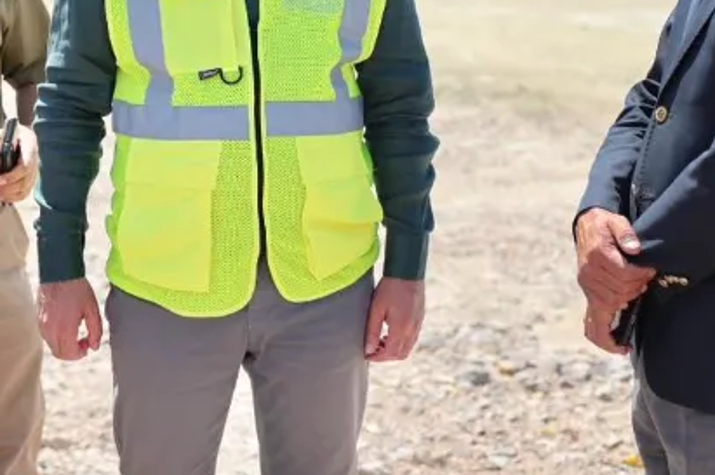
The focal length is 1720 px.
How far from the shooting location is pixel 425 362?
7237mm

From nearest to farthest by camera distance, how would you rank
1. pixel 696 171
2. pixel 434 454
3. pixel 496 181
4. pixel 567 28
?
pixel 696 171 → pixel 434 454 → pixel 496 181 → pixel 567 28

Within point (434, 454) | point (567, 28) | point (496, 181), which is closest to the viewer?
point (434, 454)

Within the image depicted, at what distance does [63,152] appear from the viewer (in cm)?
346

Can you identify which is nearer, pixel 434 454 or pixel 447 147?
pixel 434 454

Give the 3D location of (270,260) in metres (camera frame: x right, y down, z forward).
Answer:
(-0.17, 0.05, 3.44)

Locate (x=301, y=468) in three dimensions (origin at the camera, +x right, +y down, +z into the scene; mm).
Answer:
(-116, 473, 3558)

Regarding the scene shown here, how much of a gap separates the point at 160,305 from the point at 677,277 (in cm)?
103

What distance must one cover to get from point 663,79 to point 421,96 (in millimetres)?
540

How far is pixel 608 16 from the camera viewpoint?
25.5 metres

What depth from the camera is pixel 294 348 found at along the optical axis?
3506 mm

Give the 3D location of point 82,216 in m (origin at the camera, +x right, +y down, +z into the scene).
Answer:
(-0.57, -0.04, 3.52)

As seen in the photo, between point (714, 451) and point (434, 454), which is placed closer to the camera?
point (714, 451)

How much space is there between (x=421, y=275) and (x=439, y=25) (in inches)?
771

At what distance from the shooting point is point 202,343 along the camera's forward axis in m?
3.46

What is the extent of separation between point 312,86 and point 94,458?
276cm

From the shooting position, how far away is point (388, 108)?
3.58m

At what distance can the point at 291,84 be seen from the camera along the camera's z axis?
3.42 m

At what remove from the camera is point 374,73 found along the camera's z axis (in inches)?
140

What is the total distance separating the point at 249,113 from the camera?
11.2 feet

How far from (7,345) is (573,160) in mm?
9649

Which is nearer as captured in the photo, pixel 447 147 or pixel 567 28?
pixel 447 147

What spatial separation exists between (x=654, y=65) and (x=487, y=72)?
15209 mm
